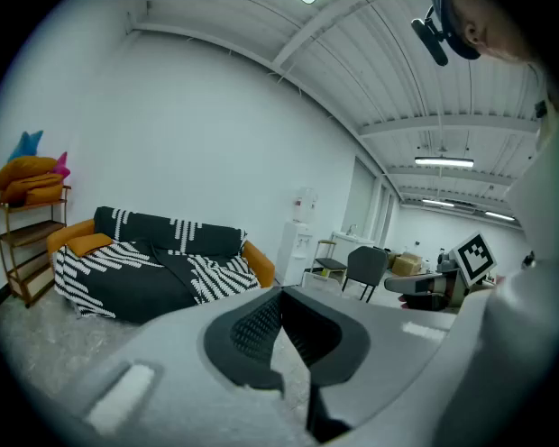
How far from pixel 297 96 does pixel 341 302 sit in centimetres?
240.1

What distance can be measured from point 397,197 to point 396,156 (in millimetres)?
2615

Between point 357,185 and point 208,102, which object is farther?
point 357,185

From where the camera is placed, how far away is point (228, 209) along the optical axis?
1418 mm

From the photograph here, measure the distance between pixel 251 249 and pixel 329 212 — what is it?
1577 mm

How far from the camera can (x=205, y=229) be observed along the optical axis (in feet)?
4.15

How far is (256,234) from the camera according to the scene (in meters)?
1.65

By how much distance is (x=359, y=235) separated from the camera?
3.29m

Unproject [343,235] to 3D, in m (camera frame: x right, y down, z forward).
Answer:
(1.138, 0.220, 2.312)

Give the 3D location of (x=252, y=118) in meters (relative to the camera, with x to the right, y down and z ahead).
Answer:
(-0.317, -1.212, 1.324)

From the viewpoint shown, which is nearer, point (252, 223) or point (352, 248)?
point (252, 223)

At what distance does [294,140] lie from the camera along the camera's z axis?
5.461ft

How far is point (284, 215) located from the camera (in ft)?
5.96

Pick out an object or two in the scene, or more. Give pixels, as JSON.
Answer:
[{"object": "blanket", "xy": [142, 264]}]

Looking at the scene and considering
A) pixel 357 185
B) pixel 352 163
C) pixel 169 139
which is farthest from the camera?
pixel 357 185

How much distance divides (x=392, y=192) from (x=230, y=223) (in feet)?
17.89

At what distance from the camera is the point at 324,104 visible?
164.1 cm

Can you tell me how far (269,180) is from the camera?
160.1 centimetres
